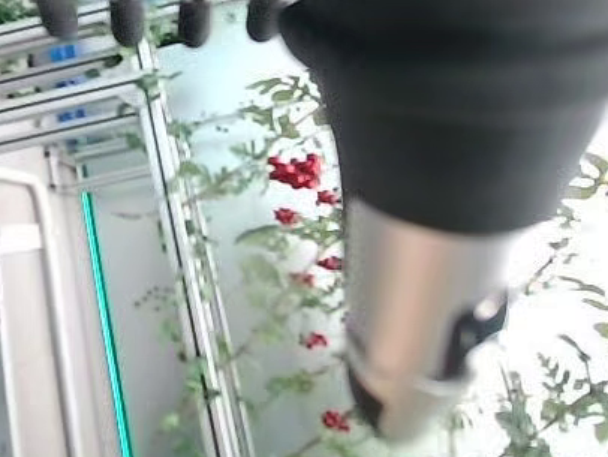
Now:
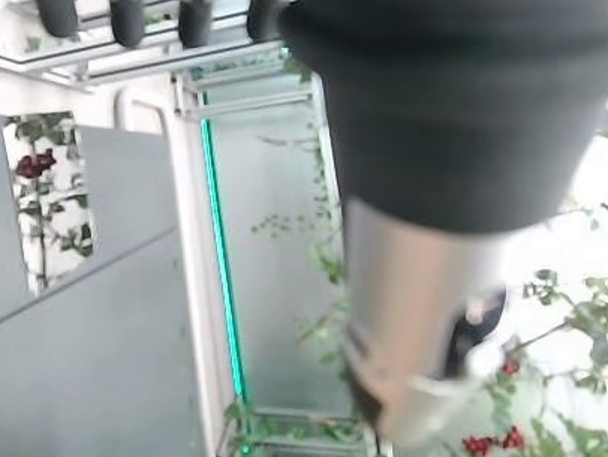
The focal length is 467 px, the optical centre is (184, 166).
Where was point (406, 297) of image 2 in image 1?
on the gripper
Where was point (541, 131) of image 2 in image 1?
on the gripper
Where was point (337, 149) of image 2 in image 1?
on the gripper
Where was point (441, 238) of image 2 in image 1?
on the gripper
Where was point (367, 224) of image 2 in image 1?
on the gripper
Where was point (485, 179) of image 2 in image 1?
on the gripper
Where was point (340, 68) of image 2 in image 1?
on the gripper
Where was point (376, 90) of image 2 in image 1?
on the gripper
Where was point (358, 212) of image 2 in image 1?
on the gripper
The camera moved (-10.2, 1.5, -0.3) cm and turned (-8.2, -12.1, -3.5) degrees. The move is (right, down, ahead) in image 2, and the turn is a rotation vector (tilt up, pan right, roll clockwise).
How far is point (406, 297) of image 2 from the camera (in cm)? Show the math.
Same point in image 1: it moves with the camera, so can't triangulate
Depth ≈ 7.5 cm
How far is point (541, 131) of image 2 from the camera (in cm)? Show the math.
Same point in image 1: it moves with the camera, so can't triangulate
Depth ≈ 5.7 cm
